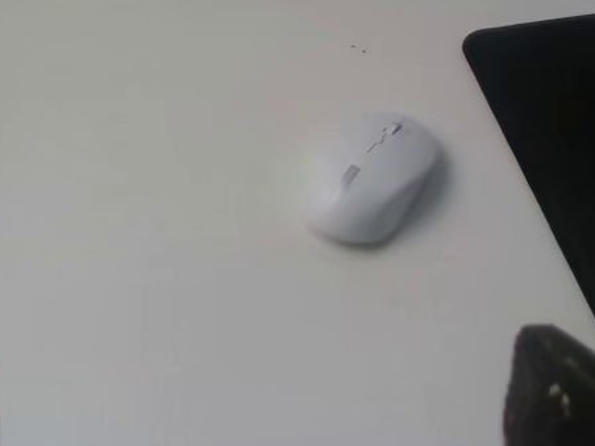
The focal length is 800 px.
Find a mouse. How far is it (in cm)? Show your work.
Location: (375, 166)
Edge pixels: (324, 150), (411, 203)
Size in the image = √((411 − 324)² + (203 − 150)²) = 102 px
Physical size ≈ 6.1 cm
Distance = focal length × physical size ÷ size in the image = 800 × 6.1 ÷ 102 = 47.8 cm
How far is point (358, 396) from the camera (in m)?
0.394
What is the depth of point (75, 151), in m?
0.501
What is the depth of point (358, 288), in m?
0.432
